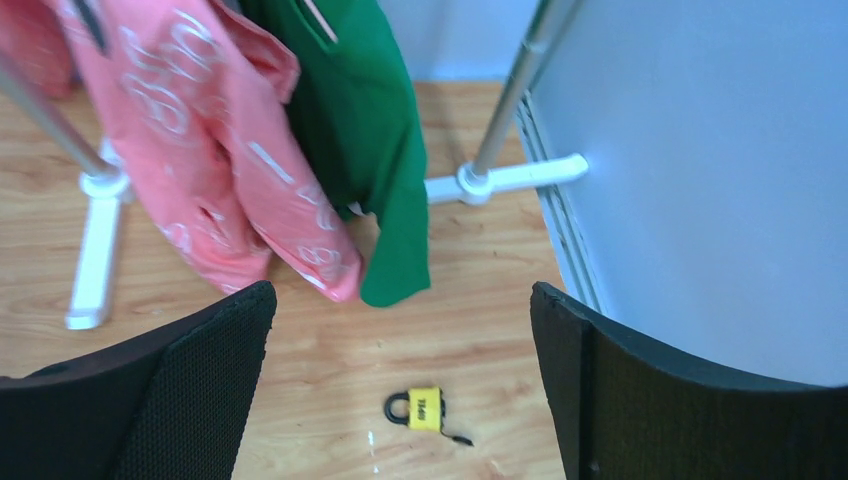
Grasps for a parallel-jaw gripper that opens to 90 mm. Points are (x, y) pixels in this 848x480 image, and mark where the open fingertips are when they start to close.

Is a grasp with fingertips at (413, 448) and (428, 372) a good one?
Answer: Yes

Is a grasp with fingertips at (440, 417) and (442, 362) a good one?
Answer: No

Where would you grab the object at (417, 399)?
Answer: [[412, 381], [417, 440]]

